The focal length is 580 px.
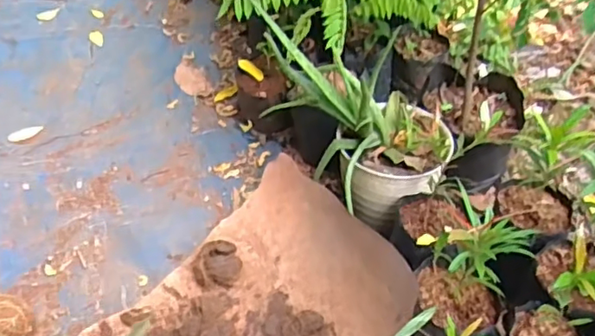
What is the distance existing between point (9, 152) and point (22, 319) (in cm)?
38.1

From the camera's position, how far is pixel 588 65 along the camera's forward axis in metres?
1.187

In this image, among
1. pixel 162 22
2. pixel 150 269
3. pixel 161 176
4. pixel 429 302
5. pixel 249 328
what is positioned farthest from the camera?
pixel 162 22

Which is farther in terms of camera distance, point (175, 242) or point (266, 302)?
point (175, 242)

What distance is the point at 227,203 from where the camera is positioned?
1043mm

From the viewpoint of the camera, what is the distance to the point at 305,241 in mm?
915

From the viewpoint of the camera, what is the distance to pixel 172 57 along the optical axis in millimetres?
1292

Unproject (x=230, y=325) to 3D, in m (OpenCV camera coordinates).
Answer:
(-0.099, 0.232, 0.855)

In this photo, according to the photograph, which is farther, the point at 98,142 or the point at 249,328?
the point at 98,142

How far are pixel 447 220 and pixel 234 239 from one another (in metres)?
0.355

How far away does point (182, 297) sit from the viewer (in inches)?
35.72

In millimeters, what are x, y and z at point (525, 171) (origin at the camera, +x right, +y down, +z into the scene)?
(380, 6, 965)

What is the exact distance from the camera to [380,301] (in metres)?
0.803

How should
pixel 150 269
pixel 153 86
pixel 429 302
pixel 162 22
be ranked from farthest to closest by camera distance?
1. pixel 162 22
2. pixel 153 86
3. pixel 150 269
4. pixel 429 302

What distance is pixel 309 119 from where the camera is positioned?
1130 mm

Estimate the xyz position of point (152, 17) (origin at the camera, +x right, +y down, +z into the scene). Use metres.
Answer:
(-0.344, -0.356, 1.375)

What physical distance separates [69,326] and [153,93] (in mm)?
518

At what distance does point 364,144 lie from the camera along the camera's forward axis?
83.9 cm

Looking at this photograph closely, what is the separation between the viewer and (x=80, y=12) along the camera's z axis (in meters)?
1.356

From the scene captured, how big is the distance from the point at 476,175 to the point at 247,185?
0.402m

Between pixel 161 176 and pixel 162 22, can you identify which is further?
pixel 162 22

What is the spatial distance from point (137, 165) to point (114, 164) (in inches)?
1.78

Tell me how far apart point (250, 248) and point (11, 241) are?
1.349 feet
